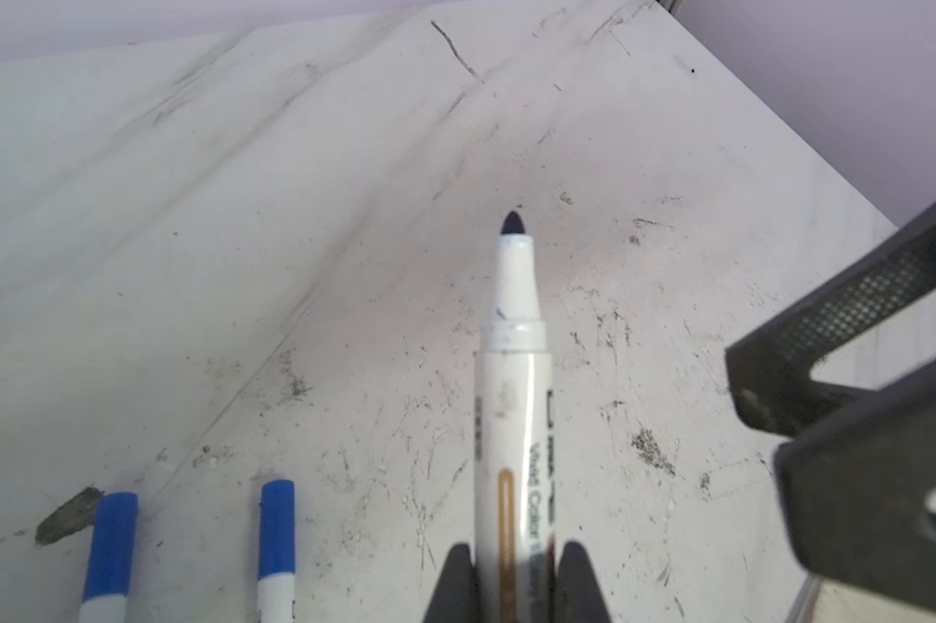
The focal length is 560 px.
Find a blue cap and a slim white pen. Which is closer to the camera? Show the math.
Blue cap: at (120, 505), depth ≈ 21.5 cm
Slim white pen: at (515, 467), depth ≈ 8.8 cm
Compare the depths: 8.8 < 21.5
Closer: slim white pen
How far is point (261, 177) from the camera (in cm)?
33.2
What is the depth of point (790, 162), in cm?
49.8
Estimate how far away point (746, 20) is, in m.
0.60
